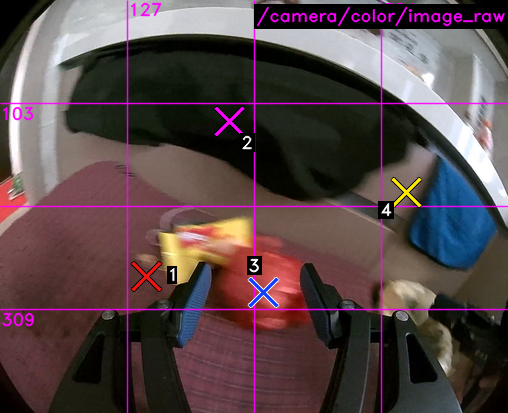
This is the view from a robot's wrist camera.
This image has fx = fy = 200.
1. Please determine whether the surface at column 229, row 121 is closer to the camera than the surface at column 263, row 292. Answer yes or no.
No
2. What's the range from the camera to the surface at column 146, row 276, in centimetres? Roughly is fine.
The camera sees the surface at column 146, row 276 at a depth of 20 cm.
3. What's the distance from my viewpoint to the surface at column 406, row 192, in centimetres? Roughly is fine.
From the lens, the surface at column 406, row 192 is about 25 cm away.
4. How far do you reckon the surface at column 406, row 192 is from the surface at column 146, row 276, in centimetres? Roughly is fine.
The straight-line distance between the surface at column 406, row 192 and the surface at column 146, row 276 is 40 cm.
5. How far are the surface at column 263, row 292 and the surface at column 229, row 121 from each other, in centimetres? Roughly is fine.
The surface at column 263, row 292 and the surface at column 229, row 121 are 20 cm apart.
